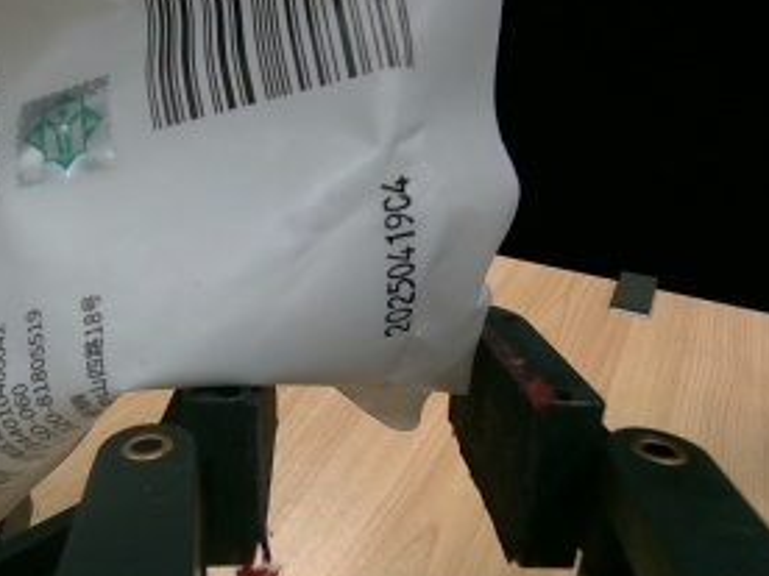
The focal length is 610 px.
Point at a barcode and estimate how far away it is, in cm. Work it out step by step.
Pixel: (252, 43)
Opposite edges: (147, 55), (409, 48)
Size in the image = sqrt((409 - 147)**2 + (55 - 48)**2) = 262 px
Real size ~ 3.1 cm
Distance from the camera = focal length * real size / size in the image = 610 * 3.1 / 262 = 7.2 cm
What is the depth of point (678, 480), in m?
0.06
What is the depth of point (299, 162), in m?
0.07
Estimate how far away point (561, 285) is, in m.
0.36
